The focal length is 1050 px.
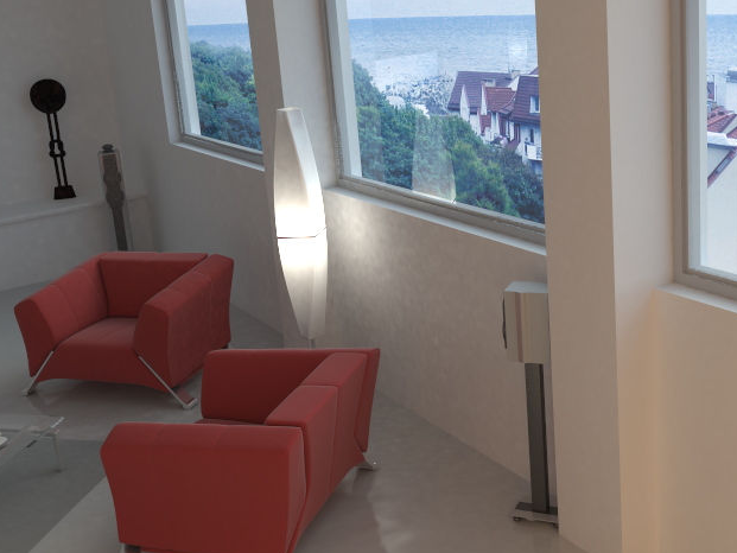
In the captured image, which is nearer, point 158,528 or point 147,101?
point 158,528

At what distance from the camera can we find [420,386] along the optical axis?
6.01 metres

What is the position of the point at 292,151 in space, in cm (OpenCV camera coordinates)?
(-43, -71, 590)

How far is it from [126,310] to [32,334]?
2.25ft

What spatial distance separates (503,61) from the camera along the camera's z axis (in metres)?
4.90

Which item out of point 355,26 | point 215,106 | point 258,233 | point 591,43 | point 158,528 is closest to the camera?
point 591,43

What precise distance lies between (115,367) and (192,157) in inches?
98.9

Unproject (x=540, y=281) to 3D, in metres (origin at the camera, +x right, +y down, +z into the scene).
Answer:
(0.78, 0.02, 4.82)

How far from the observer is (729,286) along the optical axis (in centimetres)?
400

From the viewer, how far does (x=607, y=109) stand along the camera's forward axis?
3903 mm

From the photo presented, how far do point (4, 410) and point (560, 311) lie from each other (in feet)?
12.9

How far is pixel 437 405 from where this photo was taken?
5.89m

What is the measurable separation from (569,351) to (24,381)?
4.19 m

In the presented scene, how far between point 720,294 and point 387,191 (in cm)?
243

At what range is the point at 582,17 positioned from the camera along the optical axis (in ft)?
12.8

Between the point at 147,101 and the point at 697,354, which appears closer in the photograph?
the point at 697,354

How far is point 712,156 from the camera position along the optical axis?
396cm

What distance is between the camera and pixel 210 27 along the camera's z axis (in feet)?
25.9

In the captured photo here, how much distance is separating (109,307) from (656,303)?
4.14 meters

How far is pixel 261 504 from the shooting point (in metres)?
4.38

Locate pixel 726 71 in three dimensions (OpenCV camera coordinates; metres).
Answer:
(1.28, -0.73, 3.81)

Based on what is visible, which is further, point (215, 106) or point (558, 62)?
point (215, 106)

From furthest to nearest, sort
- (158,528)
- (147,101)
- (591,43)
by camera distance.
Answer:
(147,101)
(158,528)
(591,43)
